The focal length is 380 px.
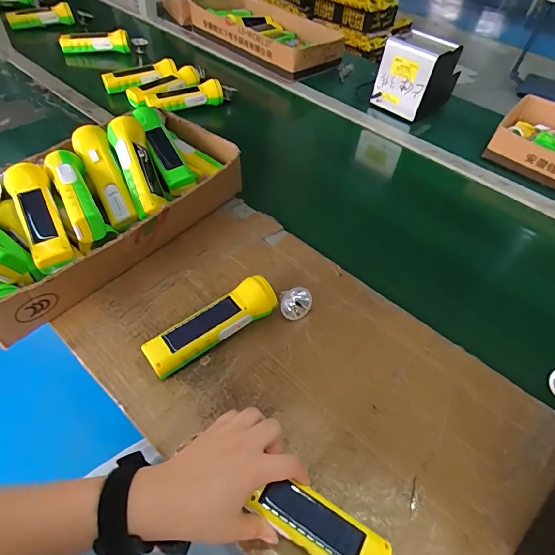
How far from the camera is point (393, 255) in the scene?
1116mm

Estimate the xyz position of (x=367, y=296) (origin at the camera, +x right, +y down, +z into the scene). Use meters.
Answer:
(0.126, 0.027, 0.528)

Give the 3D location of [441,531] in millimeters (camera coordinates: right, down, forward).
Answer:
(155, 240, 357)

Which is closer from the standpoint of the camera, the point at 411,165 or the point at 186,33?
the point at 411,165

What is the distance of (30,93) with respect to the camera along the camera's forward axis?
2.599 ft

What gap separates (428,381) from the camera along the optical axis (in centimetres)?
45.4

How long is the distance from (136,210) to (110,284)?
4.19 inches

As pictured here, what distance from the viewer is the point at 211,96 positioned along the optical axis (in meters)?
0.833

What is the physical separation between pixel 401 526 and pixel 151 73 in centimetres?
94.6

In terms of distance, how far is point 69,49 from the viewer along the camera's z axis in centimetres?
93.4

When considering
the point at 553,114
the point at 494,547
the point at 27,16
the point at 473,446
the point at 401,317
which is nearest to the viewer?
the point at 494,547

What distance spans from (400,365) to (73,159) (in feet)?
1.730

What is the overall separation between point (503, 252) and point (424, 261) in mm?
209

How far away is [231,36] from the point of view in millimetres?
1014

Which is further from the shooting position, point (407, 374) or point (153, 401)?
point (407, 374)

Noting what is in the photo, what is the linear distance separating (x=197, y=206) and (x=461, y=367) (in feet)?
1.396

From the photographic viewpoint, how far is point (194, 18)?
108.6 cm

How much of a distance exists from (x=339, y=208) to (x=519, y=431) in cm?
81.3

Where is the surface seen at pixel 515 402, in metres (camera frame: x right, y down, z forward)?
(0.277, 0.145, 0.440)

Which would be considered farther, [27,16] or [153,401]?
[27,16]

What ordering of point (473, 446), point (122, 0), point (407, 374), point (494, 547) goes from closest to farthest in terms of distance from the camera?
point (494, 547)
point (473, 446)
point (407, 374)
point (122, 0)

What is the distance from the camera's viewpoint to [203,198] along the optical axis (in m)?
0.566

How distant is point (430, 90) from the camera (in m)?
0.829
